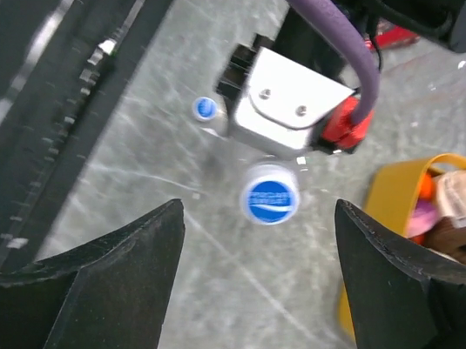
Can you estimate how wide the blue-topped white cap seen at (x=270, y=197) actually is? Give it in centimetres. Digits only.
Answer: 3.0
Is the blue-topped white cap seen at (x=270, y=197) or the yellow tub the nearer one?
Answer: blue-topped white cap
